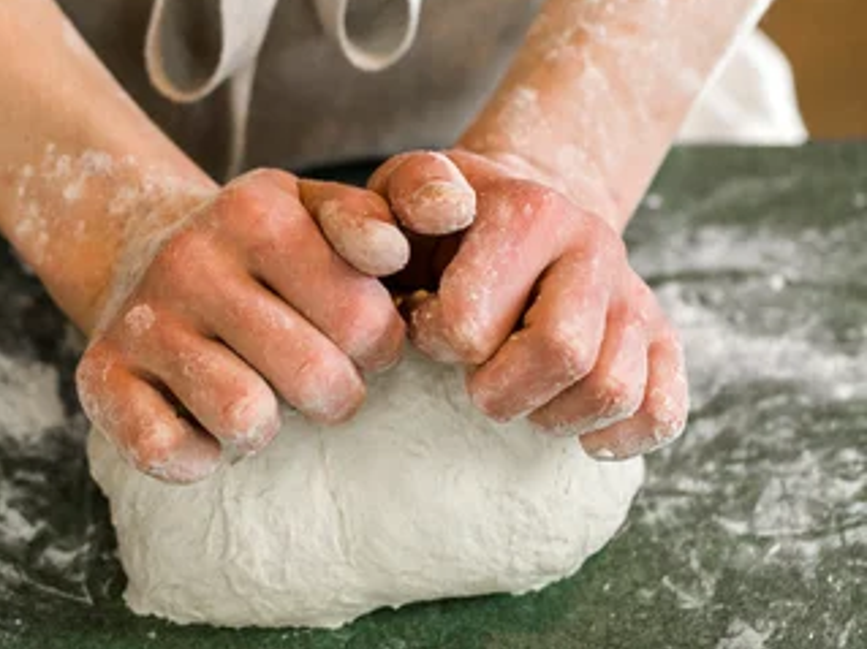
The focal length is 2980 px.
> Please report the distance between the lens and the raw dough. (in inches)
39.1 inches
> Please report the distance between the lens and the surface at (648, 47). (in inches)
42.5 inches
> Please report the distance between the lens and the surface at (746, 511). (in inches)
41.0 inches
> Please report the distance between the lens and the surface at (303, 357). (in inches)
37.2 inches
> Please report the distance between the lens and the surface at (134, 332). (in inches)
37.9 inches
